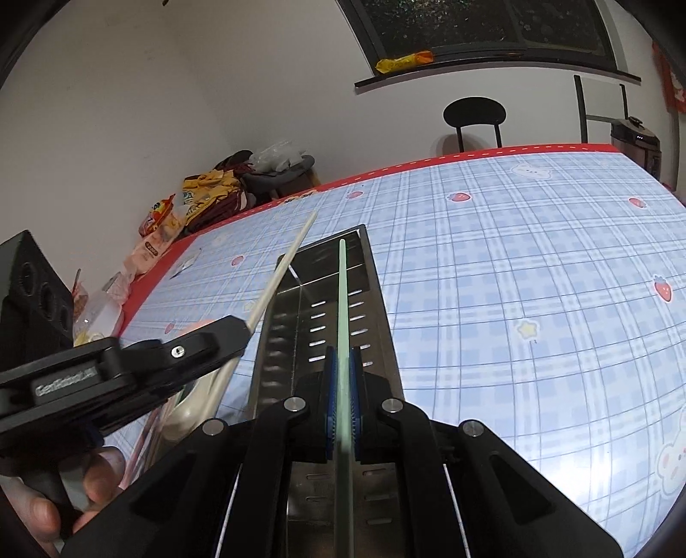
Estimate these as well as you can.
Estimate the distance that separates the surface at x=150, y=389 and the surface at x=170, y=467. Approximately 4.5 cm.
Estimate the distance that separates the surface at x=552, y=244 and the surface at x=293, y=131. Approximately 124.7 cm.
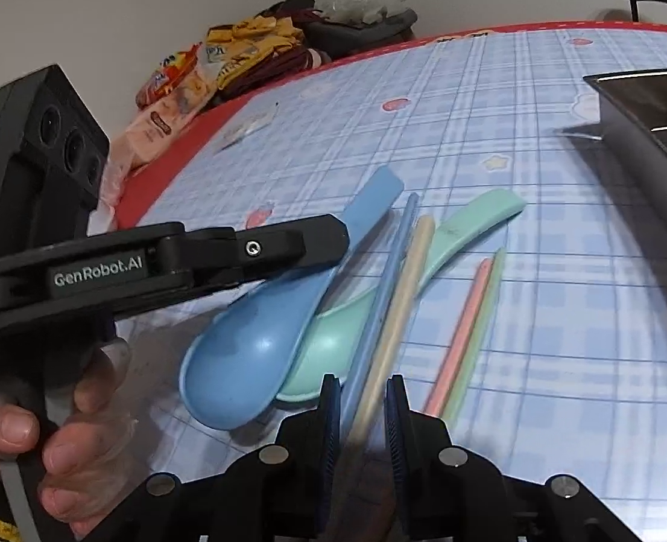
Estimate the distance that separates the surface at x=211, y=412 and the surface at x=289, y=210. Approximately 16.9 cm.
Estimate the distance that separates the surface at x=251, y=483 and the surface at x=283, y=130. Approximately 38.6 cm.
